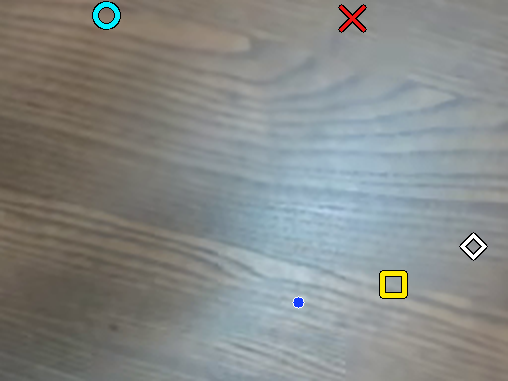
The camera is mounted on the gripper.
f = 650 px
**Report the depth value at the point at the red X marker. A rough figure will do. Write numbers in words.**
three hundred ninety-five millimetres

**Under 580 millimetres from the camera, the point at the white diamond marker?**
yes

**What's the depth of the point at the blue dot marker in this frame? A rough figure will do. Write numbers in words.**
three hundred eighty-eight millimetres

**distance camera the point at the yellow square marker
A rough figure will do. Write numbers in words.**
three hundred ninety-five millimetres

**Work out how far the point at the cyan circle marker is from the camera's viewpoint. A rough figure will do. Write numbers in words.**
three hundred seventy-seven millimetres

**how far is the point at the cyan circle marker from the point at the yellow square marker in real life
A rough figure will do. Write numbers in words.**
two hundred thirty-six millimetres

